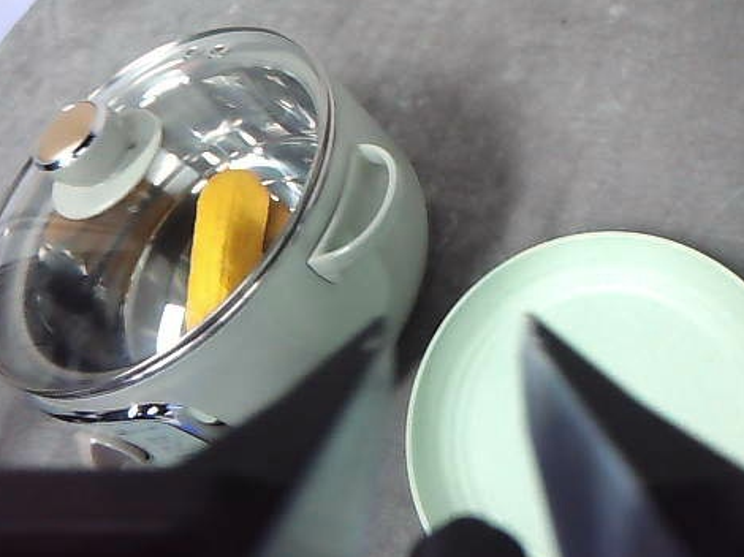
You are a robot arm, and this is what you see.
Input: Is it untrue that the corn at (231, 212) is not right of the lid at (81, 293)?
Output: Yes
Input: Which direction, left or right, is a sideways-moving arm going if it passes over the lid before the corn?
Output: Right
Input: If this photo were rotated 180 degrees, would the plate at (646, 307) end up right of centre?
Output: No
